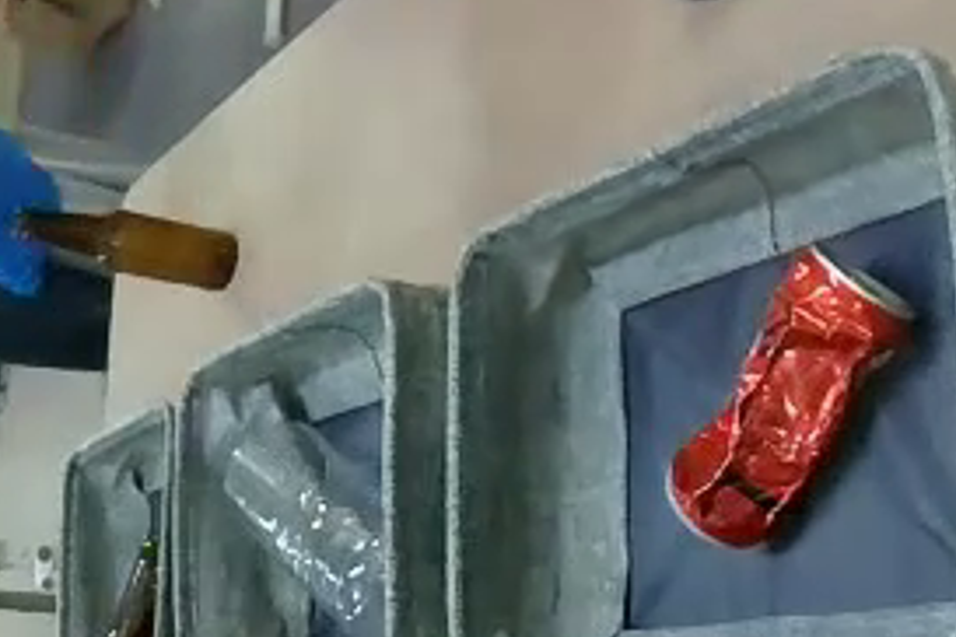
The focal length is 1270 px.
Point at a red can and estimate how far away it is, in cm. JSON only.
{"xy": [831, 330], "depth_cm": 46.8}
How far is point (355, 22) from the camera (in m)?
0.940
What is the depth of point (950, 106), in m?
0.379
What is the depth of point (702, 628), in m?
0.548
